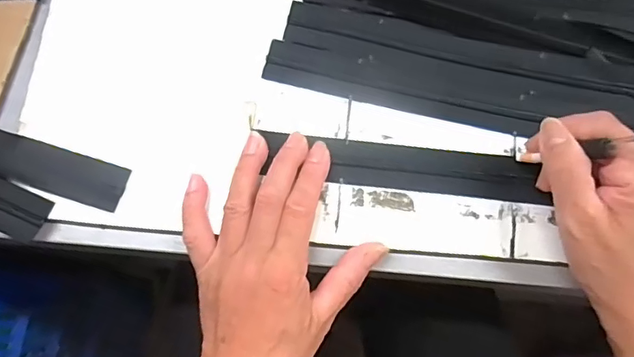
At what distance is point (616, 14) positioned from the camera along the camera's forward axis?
13.18 inches

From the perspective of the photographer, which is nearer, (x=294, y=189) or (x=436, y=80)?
(x=294, y=189)

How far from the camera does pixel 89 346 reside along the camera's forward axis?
0.728 meters

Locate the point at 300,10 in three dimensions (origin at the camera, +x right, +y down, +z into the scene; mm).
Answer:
(-12, -121, 352)

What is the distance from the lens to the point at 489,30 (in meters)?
0.340

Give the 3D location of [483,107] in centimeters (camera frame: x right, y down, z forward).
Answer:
(11.6, -5.0, 34.3)

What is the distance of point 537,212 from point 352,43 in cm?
17.0

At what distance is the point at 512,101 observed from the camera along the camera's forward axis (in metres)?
0.341

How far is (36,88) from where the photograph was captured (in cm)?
34.2

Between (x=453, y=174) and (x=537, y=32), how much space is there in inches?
4.51

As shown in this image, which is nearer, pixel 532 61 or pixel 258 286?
pixel 258 286

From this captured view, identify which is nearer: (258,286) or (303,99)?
(258,286)

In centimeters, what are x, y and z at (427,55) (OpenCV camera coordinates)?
(7.8, -8.7, 34.7)

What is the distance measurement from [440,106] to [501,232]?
3.74 inches

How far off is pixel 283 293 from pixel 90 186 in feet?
0.480

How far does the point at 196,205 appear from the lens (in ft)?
1.034

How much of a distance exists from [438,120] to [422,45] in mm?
55

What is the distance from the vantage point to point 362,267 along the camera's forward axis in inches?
12.26

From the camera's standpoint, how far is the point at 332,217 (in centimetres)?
32.5

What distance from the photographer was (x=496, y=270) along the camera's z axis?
0.327m

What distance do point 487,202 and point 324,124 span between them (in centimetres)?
12.1
